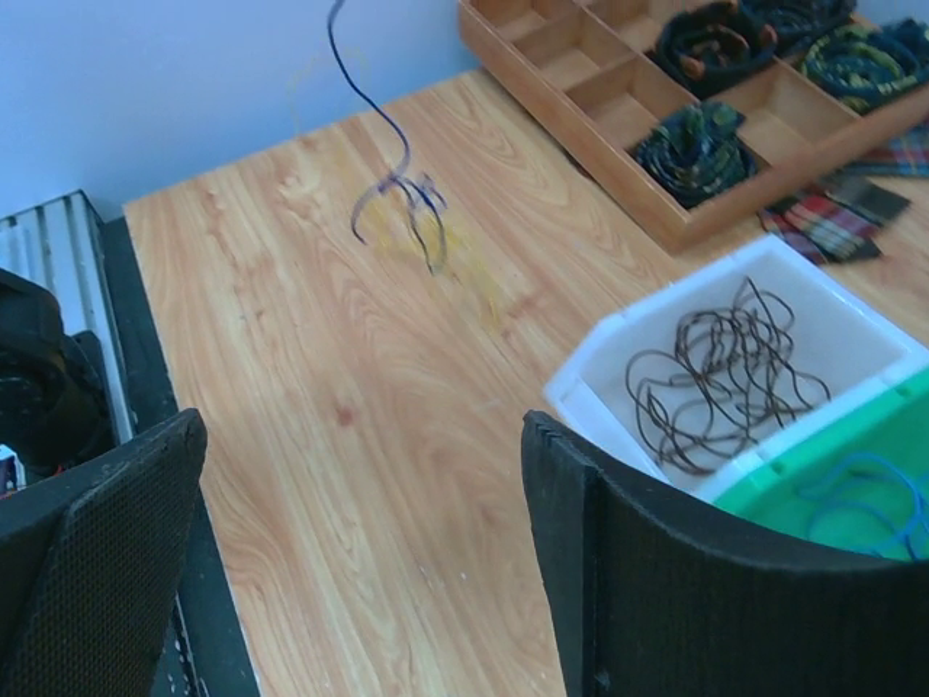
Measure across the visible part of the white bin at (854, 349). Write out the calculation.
True size ≈ 12.2 cm
Opposite edges: (679, 280), (785, 448)
Size in the image = √((785 − 679)² + (448 − 280)²) = 199 px
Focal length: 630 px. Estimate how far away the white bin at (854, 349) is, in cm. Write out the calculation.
Depth = focal length × true size / size in the image = 630 × 12.2 / 199 = 38.6 cm
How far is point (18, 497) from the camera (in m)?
0.092
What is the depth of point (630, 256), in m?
0.520
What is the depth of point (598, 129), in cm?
52.7
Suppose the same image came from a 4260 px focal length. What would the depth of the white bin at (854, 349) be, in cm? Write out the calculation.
Depth = focal length × true size / size in the image = 4260 × 12.2 / 199 = 261.2 cm
